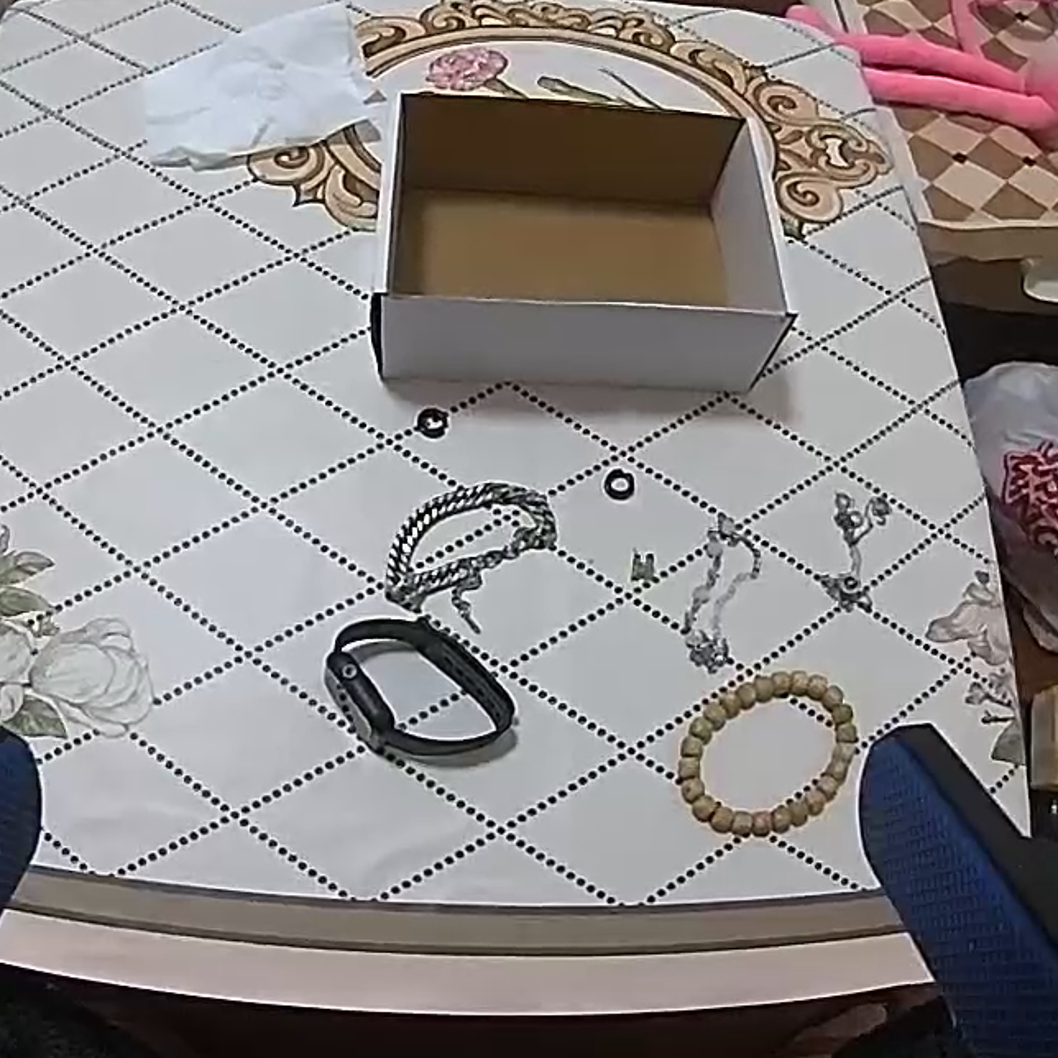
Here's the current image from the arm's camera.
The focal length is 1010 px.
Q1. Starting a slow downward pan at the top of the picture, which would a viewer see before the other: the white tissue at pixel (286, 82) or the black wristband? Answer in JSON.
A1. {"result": "the white tissue"}

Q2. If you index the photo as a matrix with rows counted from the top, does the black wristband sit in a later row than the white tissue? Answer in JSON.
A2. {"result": "yes"}

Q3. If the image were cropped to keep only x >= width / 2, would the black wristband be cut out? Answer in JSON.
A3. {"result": "yes"}

